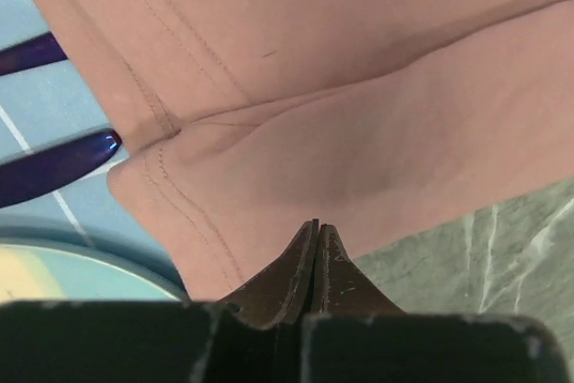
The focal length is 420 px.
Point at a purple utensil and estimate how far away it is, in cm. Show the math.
Position in the image: (41, 172)
Edges: (49, 148), (63, 186)
Apparent size = √((63 − 49)² + (186 − 148)²) = 40 px
True size ≈ 1.7 cm
Depth = focal length × true size / apparent size = 420 × 1.7 / 40 = 17.9 cm
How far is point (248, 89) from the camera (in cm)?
16.0
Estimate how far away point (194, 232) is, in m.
0.17
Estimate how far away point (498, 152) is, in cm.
17.2
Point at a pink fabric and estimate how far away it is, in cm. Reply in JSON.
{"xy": [379, 81], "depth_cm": 15.9}
